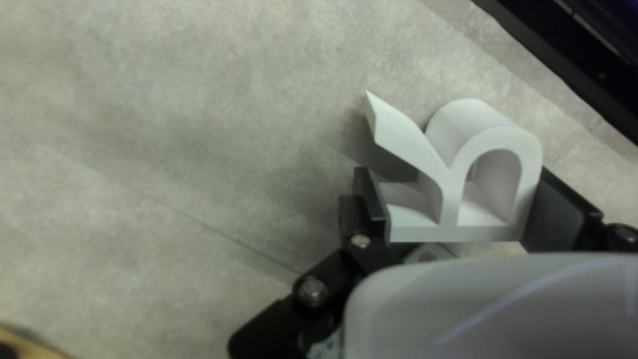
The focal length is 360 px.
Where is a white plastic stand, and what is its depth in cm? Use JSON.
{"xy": [475, 155], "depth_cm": 13.3}
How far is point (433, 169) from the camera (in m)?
0.136
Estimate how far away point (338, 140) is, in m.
0.179
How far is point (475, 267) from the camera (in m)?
0.080
